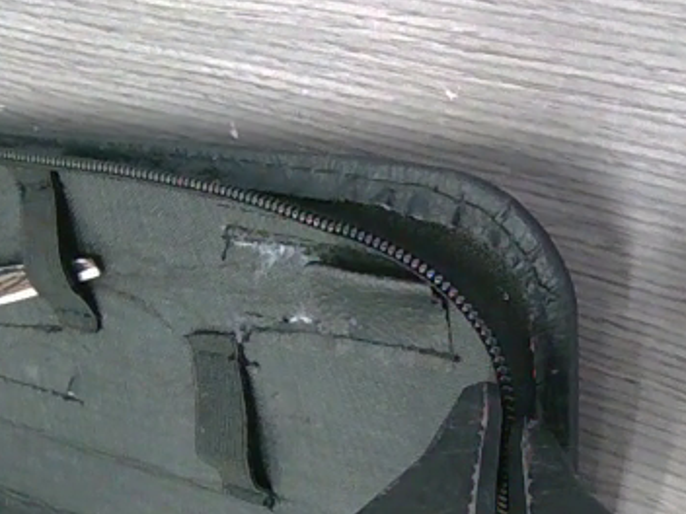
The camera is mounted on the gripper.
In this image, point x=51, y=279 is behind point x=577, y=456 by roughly 61 millimetres.
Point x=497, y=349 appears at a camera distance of 136 millimetres.
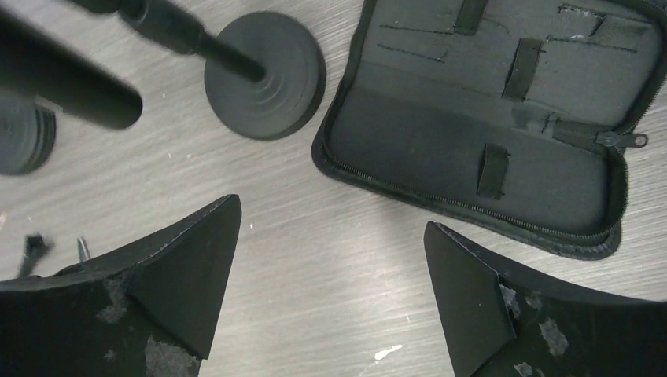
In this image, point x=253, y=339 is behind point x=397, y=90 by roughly 48 millimetres.
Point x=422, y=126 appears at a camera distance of 268 millimetres.
